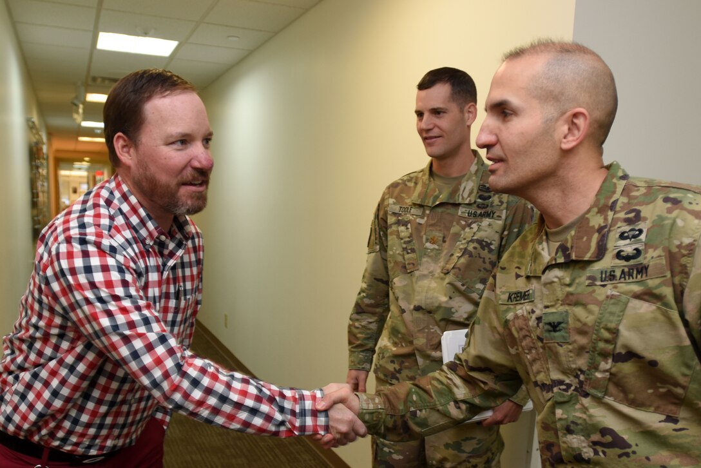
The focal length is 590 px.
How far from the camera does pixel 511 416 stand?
1.90 meters

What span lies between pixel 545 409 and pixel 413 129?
5.91 feet

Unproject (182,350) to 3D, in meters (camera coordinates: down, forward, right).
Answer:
(0.27, 1.39, -0.40)

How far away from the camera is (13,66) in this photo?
14.7ft

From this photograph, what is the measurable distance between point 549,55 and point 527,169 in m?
0.25

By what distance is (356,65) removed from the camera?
3.43 metres

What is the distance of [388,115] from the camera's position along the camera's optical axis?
3074 mm

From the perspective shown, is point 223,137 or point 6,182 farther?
point 223,137

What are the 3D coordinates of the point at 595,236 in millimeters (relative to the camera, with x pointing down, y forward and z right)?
(5, 1197, 494)

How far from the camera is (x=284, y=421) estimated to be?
57.3 inches

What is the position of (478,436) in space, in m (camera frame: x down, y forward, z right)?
(0.68, 1.98, 0.43)

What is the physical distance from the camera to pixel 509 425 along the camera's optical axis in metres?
2.26

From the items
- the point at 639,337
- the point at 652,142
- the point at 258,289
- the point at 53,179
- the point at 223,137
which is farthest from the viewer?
the point at 53,179

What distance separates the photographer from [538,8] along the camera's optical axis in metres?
2.07

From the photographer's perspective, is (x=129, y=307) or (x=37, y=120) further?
(x=37, y=120)

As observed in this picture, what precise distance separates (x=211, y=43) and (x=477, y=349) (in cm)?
436

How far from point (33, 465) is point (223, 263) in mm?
5001

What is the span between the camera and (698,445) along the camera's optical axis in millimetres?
1075

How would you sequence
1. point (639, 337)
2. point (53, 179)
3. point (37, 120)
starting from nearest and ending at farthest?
point (639, 337) < point (37, 120) < point (53, 179)

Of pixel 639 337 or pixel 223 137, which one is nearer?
pixel 639 337

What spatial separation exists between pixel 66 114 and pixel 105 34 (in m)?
5.57

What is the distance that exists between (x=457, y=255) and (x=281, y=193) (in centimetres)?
274

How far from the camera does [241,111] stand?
5719 millimetres
